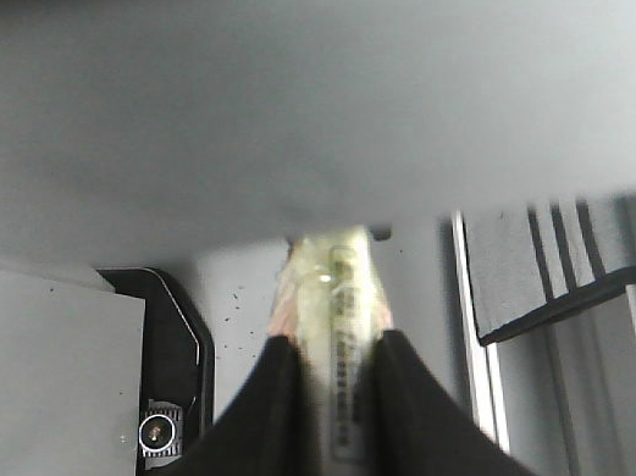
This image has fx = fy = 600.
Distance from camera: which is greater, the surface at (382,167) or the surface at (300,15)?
the surface at (382,167)

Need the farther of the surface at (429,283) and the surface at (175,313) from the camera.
the surface at (429,283)

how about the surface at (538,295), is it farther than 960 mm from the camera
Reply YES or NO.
NO

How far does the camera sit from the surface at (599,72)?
approx. 113 mm

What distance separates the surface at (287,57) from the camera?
approx. 102 mm

